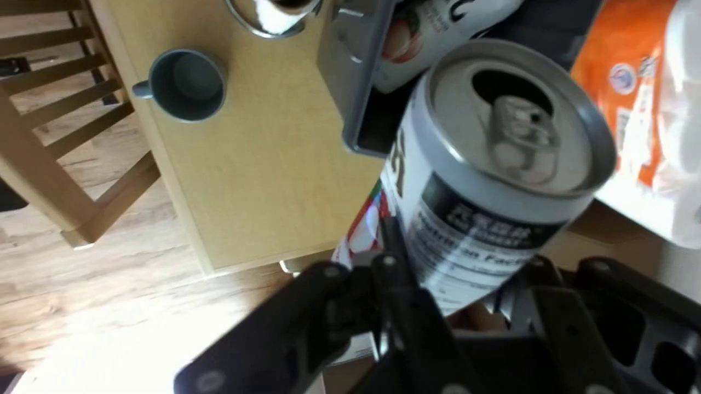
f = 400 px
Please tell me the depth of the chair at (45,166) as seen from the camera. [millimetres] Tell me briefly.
Maybe 506 mm.
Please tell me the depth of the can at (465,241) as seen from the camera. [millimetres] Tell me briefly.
Maybe 111 mm.
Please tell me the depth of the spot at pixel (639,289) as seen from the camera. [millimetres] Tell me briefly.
Maybe 110 mm.
